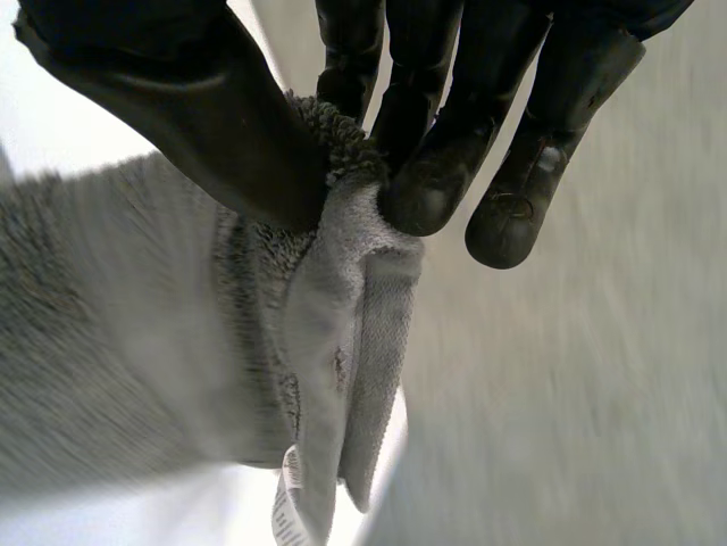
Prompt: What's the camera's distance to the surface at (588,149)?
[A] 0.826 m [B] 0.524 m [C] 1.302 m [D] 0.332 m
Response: [B] 0.524 m

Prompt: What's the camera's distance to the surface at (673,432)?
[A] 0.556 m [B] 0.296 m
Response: [A] 0.556 m

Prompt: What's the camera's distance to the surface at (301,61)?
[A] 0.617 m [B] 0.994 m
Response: [A] 0.617 m

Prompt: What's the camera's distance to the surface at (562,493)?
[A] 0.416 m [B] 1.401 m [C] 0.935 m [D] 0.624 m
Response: [D] 0.624 m

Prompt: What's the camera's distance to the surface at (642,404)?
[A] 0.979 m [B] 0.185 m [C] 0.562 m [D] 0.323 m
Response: [C] 0.562 m

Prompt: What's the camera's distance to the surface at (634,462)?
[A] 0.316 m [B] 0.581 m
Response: [B] 0.581 m

